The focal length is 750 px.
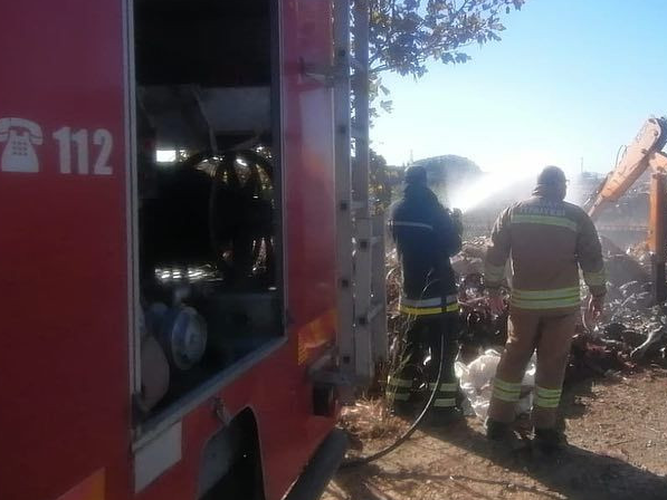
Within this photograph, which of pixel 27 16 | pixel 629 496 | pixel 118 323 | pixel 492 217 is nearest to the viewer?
pixel 27 16

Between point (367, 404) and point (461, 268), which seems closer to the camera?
point (367, 404)

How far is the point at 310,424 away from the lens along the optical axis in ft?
10.0

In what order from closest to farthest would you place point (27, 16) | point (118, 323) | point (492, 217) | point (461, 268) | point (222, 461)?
point (27, 16) < point (118, 323) < point (222, 461) < point (461, 268) < point (492, 217)

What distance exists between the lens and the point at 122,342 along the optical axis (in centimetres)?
166

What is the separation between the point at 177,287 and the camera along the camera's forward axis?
9.38 feet

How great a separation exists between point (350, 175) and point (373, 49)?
141 inches

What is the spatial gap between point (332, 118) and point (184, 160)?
659mm

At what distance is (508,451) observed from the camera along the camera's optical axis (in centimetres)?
461

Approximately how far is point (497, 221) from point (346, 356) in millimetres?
1876

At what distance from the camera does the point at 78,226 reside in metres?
1.47

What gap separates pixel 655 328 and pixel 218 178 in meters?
5.39

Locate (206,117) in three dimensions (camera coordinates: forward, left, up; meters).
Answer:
(3.43, 0.56, 0.60)

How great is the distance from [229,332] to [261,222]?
0.59 metres

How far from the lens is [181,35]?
3.49 meters

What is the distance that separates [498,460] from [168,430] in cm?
311

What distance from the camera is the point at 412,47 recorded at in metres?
6.75

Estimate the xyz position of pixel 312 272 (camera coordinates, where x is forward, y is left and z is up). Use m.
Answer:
(3.00, 0.07, -0.09)

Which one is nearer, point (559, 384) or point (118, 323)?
point (118, 323)

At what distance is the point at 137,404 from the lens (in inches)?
68.4

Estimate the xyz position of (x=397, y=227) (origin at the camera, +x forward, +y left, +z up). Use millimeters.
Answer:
(5221, -453, 164)

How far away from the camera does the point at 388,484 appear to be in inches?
168

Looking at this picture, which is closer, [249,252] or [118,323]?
[118,323]
